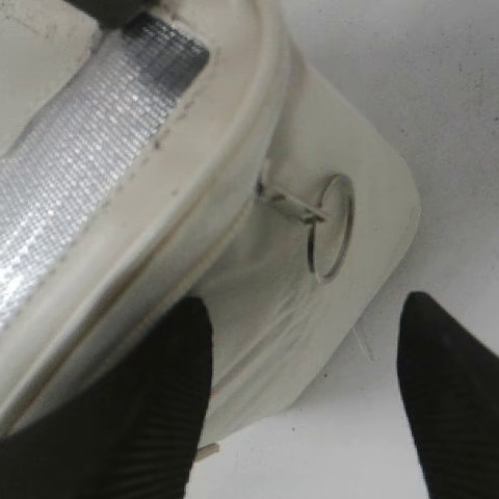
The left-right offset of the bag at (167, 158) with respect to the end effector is 3 cm left.
